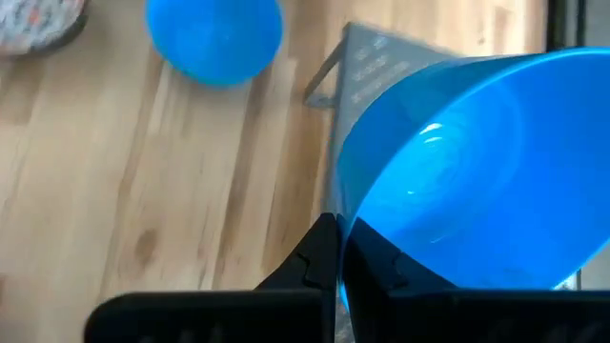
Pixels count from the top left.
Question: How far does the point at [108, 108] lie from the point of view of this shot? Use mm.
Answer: About 290 mm

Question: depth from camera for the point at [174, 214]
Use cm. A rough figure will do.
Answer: About 30 cm

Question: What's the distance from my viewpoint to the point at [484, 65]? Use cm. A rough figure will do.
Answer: About 9 cm

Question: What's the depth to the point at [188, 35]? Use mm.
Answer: About 315 mm

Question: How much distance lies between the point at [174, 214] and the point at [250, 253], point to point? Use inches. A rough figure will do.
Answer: About 3 in

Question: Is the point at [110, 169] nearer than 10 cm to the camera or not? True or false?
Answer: False

